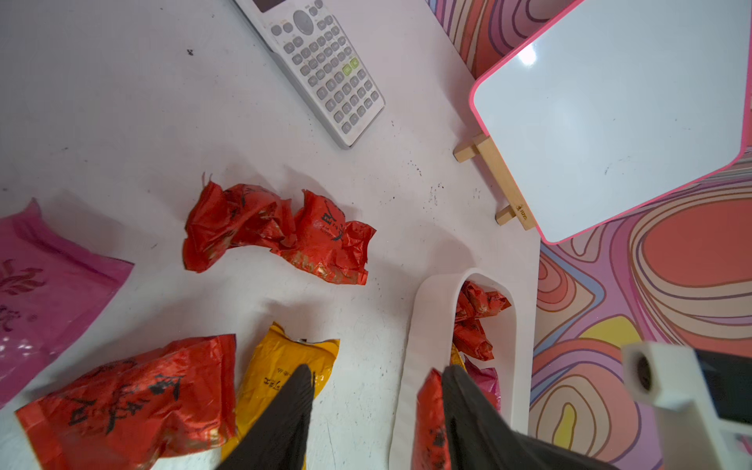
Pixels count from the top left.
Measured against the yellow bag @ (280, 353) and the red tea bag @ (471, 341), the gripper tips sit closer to the yellow bag.
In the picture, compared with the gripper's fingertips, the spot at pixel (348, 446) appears lower.
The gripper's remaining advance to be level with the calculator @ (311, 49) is 211 mm.
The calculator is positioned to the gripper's left.
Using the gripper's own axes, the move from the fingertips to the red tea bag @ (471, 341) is 119 mm to the right, 176 mm down and 173 mm forward.
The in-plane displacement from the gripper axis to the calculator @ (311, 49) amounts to 57 mm to the left and 117 mm up.
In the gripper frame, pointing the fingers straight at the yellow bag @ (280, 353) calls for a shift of 67 mm to the left and 65 mm down.
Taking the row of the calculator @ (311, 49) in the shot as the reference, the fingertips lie below it.
